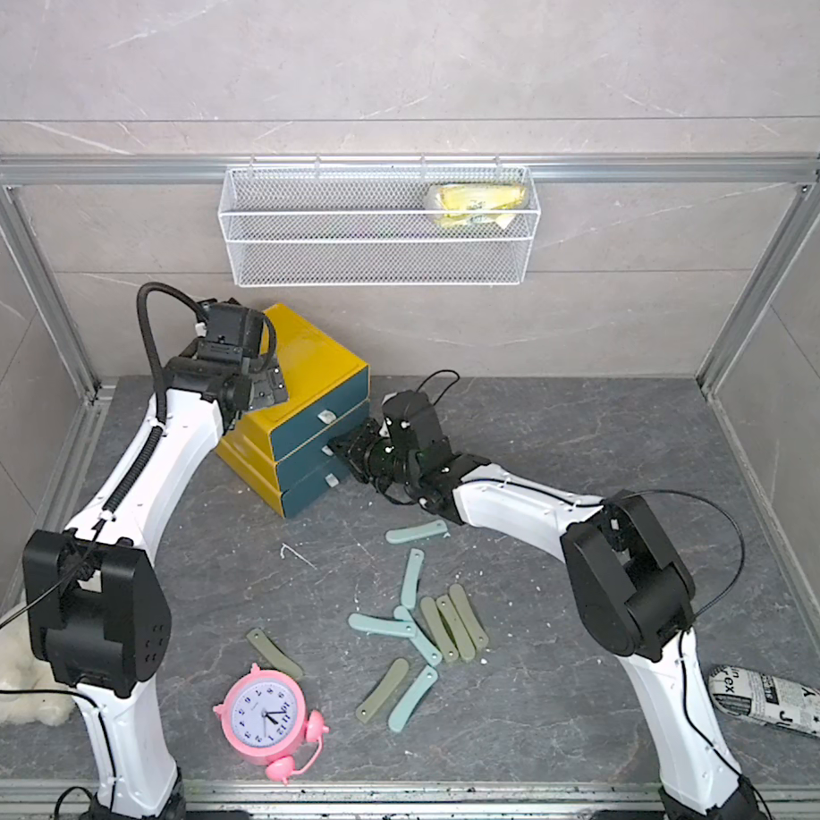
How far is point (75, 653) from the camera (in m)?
0.517
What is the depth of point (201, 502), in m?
1.065
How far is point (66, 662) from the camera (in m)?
0.522
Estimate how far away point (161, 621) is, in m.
0.537
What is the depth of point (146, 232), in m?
1.034
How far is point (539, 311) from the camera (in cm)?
115.2
